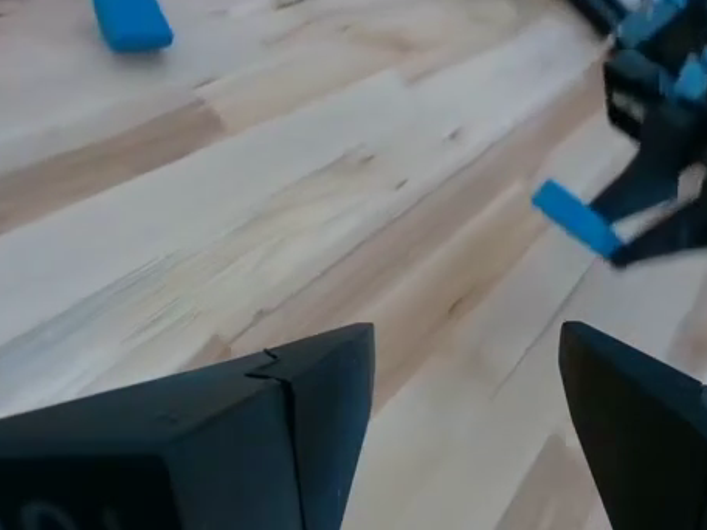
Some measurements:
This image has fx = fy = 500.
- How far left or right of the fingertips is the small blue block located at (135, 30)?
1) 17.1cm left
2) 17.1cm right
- 1) 17.1cm left
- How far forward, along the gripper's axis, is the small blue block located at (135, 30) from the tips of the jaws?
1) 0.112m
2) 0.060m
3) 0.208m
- 3) 0.208m
